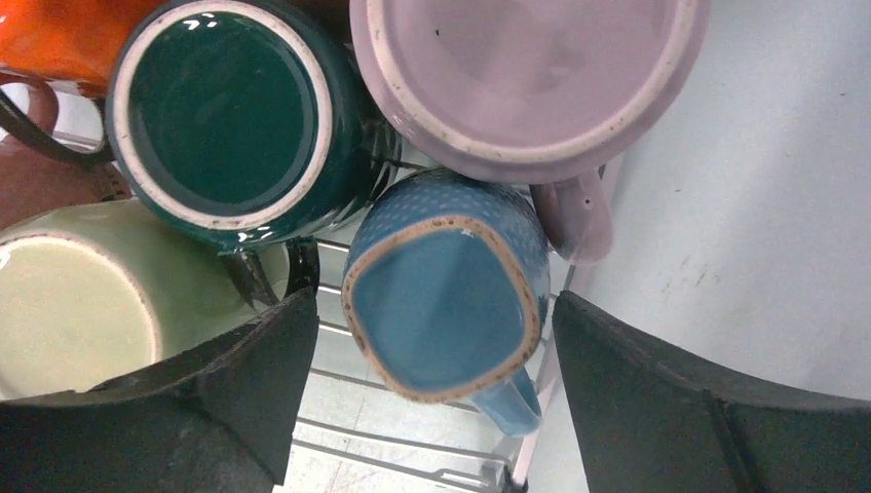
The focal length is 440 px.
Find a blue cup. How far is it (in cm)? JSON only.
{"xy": [446, 285], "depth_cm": 12.2}
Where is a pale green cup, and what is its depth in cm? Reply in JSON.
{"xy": [119, 293], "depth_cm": 14.5}
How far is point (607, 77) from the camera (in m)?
0.127
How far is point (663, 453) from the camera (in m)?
0.077
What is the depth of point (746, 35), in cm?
23.8
